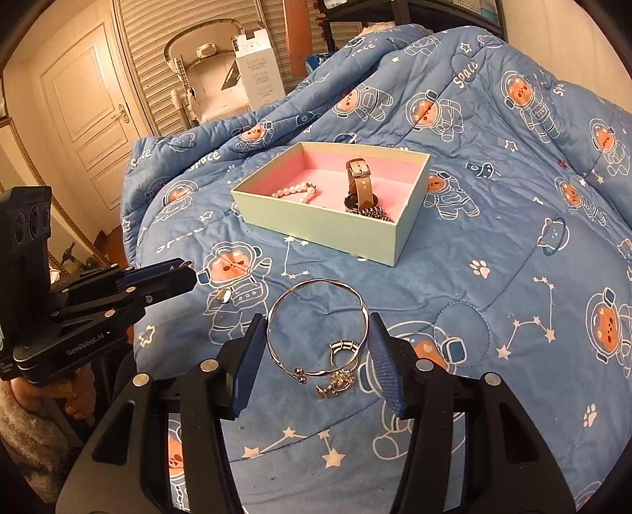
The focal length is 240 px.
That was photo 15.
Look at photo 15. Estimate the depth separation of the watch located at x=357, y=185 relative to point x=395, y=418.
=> 11.9 cm
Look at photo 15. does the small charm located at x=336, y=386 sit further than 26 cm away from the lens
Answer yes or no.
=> No
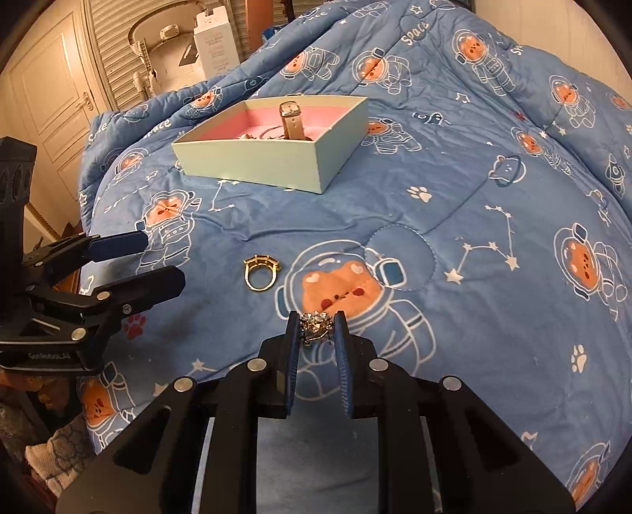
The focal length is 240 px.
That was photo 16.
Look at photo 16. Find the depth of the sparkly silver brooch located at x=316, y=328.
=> 12.4 cm
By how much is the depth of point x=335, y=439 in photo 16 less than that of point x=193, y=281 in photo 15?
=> 6.5 cm
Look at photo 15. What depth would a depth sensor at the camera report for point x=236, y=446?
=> 12.0 cm
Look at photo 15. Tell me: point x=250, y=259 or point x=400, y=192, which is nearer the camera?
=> Point x=250, y=259
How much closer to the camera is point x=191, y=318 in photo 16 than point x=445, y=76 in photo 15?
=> 15.1 cm
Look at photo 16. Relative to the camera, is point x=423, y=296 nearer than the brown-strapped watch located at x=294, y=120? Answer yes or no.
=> Yes
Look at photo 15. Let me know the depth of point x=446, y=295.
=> 18.0 cm
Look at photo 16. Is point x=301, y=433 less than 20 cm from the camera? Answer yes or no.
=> Yes
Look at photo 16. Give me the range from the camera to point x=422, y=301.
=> 13.3 cm
